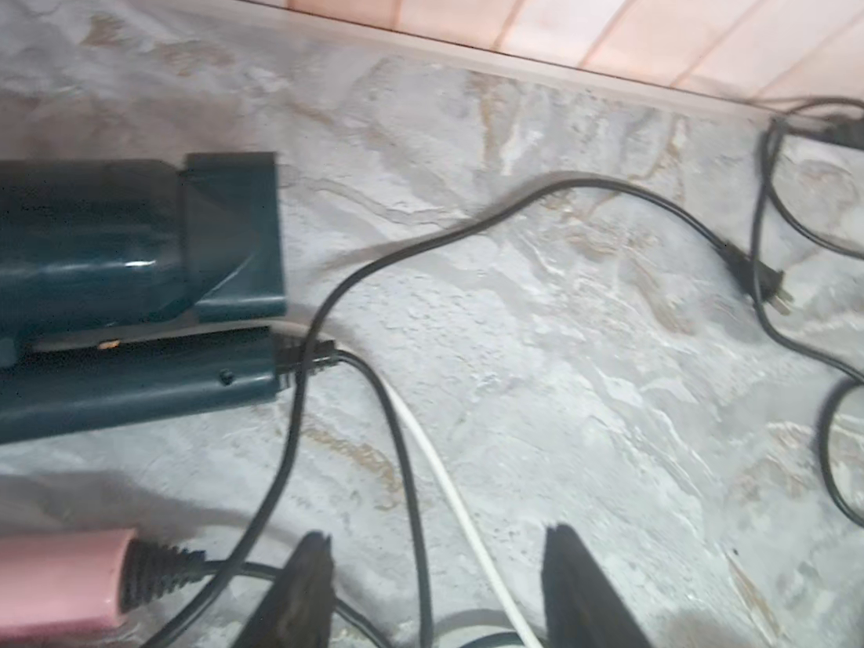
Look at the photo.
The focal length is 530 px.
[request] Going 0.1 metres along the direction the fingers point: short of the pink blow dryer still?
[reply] no
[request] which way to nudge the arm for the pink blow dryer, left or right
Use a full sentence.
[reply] In this image, the pink blow dryer sits on the gripper's left.
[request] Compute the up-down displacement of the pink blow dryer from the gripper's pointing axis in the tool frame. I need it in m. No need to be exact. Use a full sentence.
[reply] In the gripper frame, the vertical correction needed to align with the pink blow dryer is 0.09 metres down.
